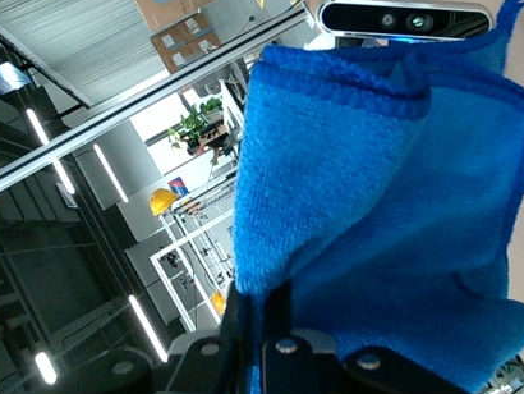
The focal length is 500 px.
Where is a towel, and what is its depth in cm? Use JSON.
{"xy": [387, 164], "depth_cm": 14.0}
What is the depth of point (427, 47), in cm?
15.9
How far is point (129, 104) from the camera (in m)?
1.317
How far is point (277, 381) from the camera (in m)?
0.100
